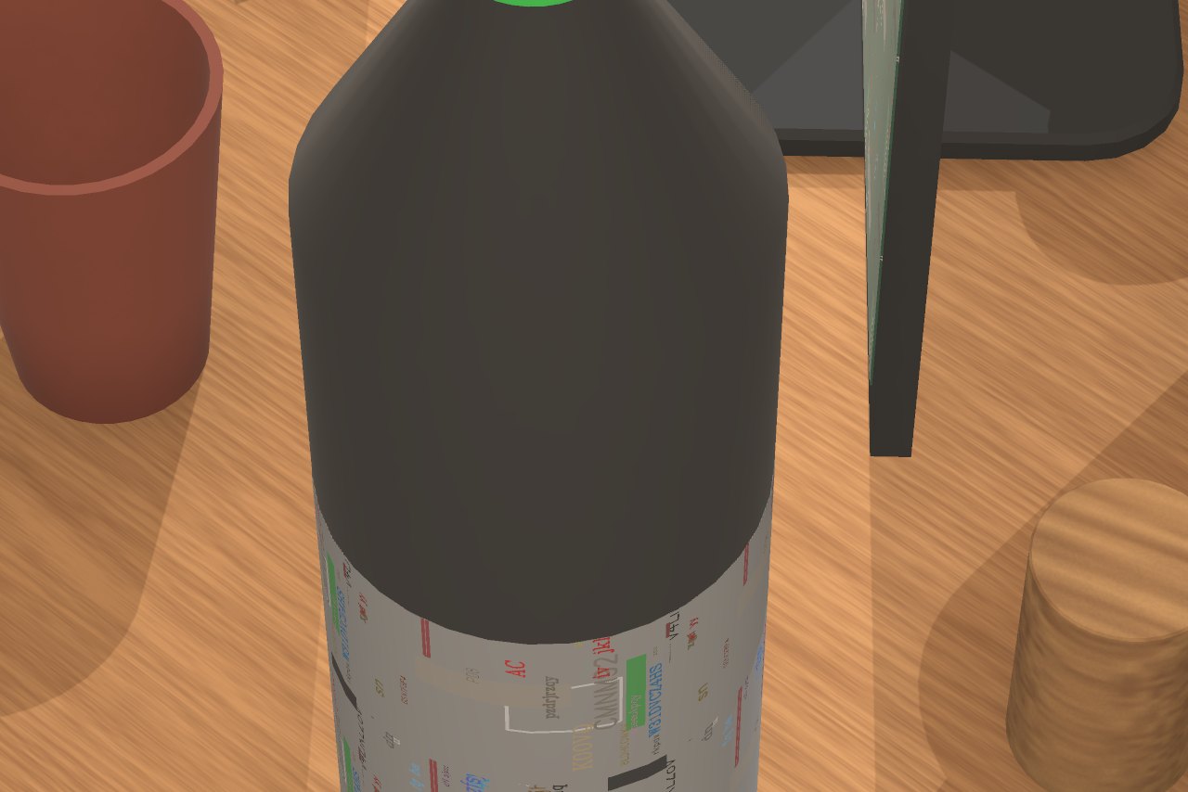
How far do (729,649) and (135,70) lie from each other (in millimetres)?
247

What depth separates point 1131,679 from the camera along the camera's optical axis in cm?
89.2

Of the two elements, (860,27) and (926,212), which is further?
(860,27)

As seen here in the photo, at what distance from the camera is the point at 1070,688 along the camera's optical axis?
901mm

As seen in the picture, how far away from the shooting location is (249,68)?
1.07 meters

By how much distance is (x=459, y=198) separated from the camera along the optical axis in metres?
0.70

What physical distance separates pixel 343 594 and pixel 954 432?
242mm

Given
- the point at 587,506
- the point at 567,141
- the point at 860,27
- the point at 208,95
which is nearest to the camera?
the point at 567,141

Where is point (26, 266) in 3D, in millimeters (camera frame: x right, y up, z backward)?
(-128, 29, -946)

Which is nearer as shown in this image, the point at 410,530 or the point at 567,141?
the point at 567,141

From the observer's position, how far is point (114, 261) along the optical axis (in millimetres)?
942

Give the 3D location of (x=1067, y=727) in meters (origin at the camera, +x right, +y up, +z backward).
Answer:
(0.103, -0.072, -0.912)

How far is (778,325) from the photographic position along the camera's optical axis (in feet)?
2.47

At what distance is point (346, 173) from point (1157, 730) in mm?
277

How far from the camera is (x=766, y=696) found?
951mm

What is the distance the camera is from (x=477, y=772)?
810mm

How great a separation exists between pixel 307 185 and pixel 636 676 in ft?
0.40

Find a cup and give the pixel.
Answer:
(116,241)
